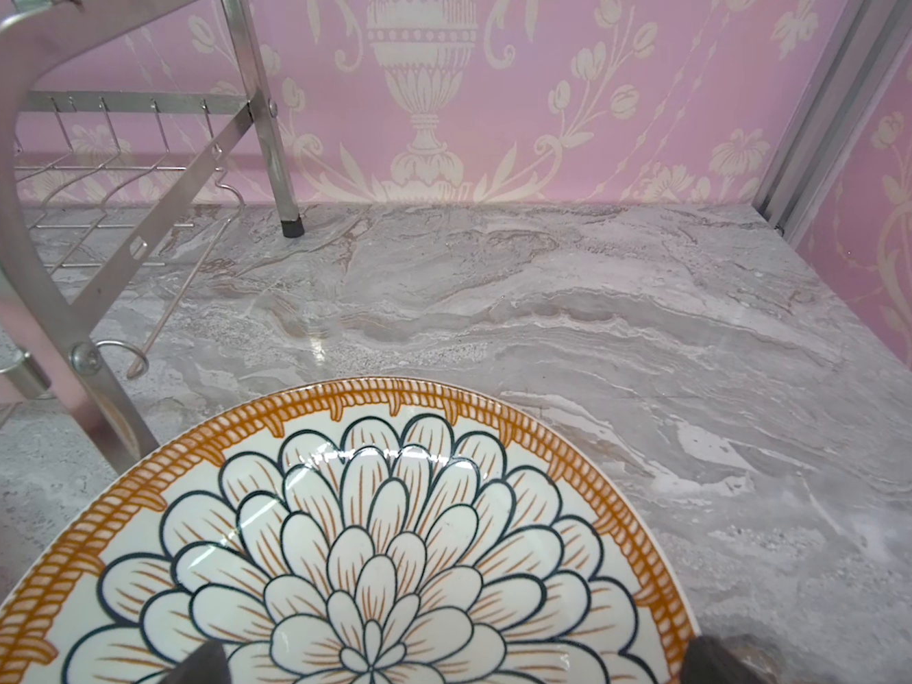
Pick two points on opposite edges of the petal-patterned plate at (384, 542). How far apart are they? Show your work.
Actual span: about 20.9 cm
Edge pixels: (9, 600), (684, 600)
Span in the image = 684 - 9 = 675 px
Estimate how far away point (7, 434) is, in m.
0.229
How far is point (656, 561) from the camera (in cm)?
15.0
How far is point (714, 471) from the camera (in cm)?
21.9
